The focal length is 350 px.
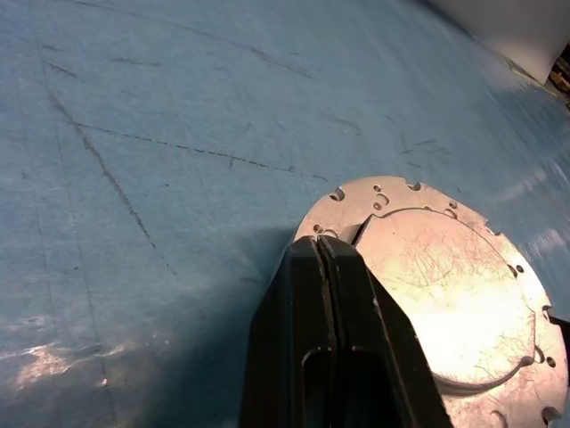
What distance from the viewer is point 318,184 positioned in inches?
7.18

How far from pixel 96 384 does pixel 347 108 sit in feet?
0.707

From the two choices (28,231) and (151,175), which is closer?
(28,231)

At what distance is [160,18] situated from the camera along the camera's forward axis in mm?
186

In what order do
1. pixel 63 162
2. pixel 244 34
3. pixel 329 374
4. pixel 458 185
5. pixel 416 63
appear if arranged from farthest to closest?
1. pixel 416 63
2. pixel 458 185
3. pixel 244 34
4. pixel 63 162
5. pixel 329 374

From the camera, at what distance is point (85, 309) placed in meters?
0.098

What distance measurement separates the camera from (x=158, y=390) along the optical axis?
9.8cm

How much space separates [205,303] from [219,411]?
3.3cm

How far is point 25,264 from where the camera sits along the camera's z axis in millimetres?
96

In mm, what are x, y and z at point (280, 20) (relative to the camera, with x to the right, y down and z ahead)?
(-5, -150, 263)

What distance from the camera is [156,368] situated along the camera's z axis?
0.330 ft

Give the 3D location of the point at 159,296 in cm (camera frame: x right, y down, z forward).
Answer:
(-4.0, 2.5, 11.2)

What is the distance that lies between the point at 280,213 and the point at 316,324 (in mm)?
96

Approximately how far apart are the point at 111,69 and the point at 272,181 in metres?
0.085

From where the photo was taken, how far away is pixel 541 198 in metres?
0.395

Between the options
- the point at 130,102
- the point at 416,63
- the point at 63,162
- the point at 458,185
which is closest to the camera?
the point at 63,162

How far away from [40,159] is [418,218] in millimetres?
128

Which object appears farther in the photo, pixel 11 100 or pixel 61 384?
pixel 11 100

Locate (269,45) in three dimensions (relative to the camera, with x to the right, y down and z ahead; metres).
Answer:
(-0.012, -0.115, 0.233)

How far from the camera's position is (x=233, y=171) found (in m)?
0.156

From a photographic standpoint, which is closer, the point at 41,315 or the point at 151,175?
the point at 41,315

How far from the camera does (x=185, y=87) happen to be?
6.65 inches

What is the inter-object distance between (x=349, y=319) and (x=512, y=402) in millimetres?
67
